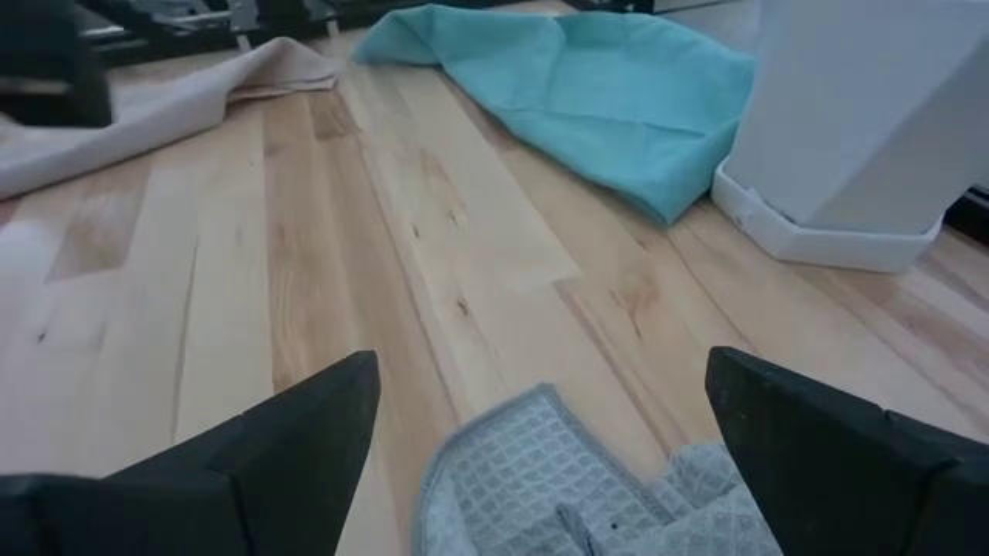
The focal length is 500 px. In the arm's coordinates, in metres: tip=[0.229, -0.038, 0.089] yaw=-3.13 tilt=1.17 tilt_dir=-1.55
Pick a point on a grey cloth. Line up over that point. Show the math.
Grey cloth: pixel (540, 479)
Where the gripper would land: (530, 530)
Gap right in the picture ≈ 0.005 m
Gap up in the picture ≈ 0.020 m
Picture right, in the arm's axes = (cos(yaw), sin(yaw)) = (cos(-3.13), sin(-3.13)) = (-1.000, -0.012)
Picture up, in the arm's axes = (-sin(yaw), cos(yaw)) = (0.012, -1.000)
Move = gap right × picture right + gap up × picture up = 0.005 × (-1.000, -0.012) + 0.020 × (0.012, -1.000) = (-0.005, -0.020) m
Target = tip + move = (0.229, -0.038) + (-0.005, -0.020) = (0.224, -0.058) m
Distance to move = √((-0.005)² + (-0.020)²) = 0.021 m
Already lined up (within 0.02 m)? 0.021 ≥ 0.02, so no
